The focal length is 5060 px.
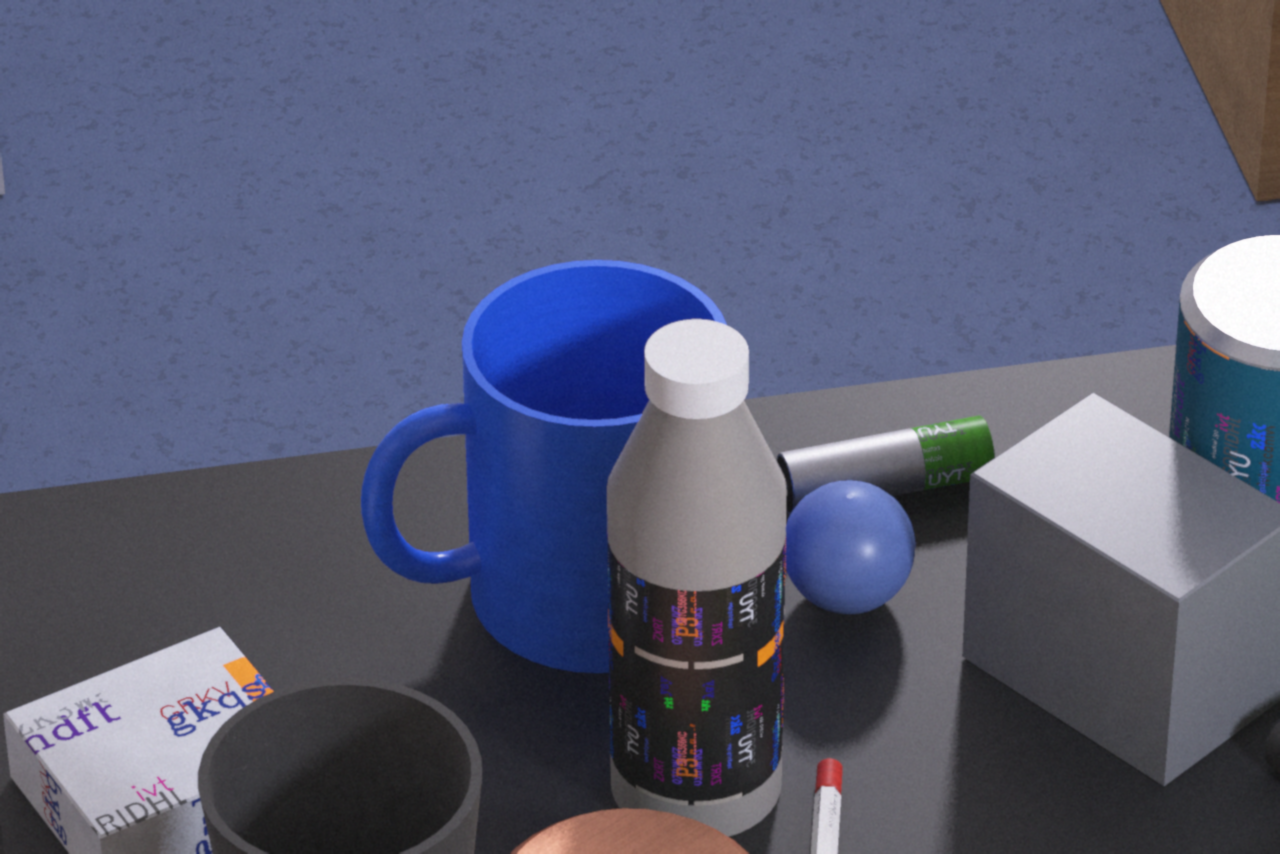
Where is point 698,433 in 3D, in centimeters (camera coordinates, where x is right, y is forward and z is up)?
(1.7, 146.8, -0.2)

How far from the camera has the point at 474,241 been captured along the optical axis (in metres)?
3.306

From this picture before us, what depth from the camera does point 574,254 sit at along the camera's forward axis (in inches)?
129.73

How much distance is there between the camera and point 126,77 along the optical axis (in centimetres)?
345.2

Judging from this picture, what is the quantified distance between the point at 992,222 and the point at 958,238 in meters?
0.029

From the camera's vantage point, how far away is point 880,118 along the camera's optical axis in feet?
11.187

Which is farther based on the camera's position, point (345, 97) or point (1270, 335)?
point (345, 97)

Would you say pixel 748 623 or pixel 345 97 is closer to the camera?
pixel 748 623

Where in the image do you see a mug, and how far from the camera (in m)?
(536, 458), 1.563 m

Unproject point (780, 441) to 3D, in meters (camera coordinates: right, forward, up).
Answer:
(0.047, 1.702, -0.005)

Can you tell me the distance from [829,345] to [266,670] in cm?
162.7

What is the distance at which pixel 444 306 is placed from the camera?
10.673 ft

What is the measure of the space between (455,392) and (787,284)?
0.238 meters

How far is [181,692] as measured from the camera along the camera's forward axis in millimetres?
1566

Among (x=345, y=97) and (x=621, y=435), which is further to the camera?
(x=345, y=97)

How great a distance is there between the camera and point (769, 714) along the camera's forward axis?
5.040 feet

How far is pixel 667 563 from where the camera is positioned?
4.869 ft

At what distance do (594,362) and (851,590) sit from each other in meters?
0.113
